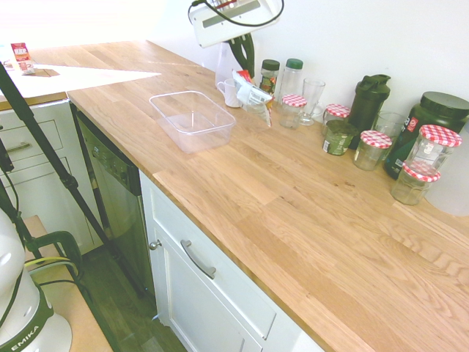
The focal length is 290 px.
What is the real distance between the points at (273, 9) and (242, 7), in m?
0.067
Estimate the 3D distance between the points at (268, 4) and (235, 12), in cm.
7.5
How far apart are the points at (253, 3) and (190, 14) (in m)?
0.157
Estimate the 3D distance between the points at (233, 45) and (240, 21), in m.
0.055
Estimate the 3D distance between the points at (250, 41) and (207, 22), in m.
0.104
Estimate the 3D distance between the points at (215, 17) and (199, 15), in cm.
3.8
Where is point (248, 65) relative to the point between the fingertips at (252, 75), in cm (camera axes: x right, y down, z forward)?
-1.0, -1.6, -2.4
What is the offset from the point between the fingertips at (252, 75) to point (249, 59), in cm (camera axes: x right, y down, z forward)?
-0.9, -2.6, -3.3
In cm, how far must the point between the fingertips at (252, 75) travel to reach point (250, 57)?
4.7
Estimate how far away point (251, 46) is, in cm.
65.9
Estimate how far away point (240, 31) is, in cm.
62.7
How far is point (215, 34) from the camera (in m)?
0.650
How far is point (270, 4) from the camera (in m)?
0.571
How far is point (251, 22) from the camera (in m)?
0.606
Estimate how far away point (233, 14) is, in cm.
61.3
